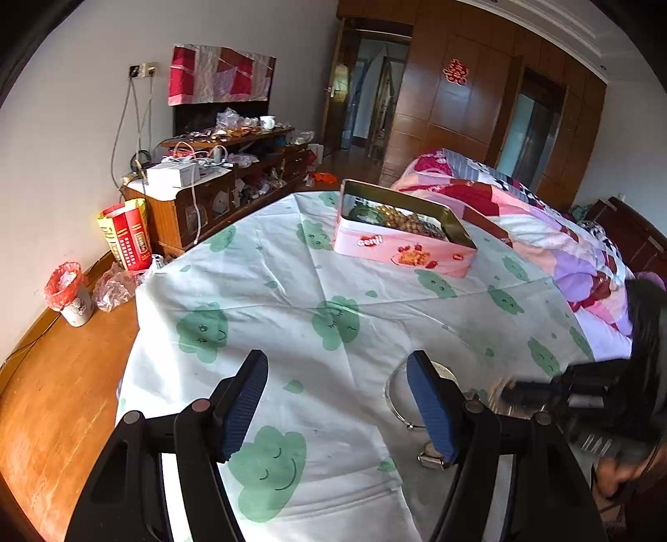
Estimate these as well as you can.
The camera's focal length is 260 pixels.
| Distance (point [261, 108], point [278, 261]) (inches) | 71 |
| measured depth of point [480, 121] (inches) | 83 |
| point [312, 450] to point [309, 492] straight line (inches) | 1 |
